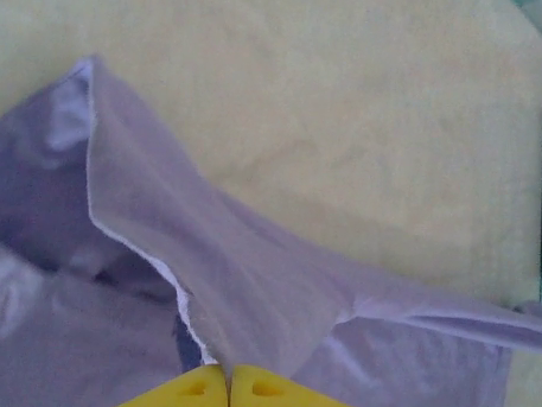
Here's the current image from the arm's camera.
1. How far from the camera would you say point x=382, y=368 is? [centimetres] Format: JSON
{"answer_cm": 42.2}
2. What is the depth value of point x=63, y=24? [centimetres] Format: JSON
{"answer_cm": 24.4}
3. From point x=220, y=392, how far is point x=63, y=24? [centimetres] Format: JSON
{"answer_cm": 23.5}
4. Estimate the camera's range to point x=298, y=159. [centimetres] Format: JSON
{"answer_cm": 35.5}
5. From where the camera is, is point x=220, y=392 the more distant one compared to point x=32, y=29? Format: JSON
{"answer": false}
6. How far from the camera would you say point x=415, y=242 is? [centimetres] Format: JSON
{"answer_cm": 45.4}
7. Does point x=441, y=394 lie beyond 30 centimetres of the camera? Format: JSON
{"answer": true}
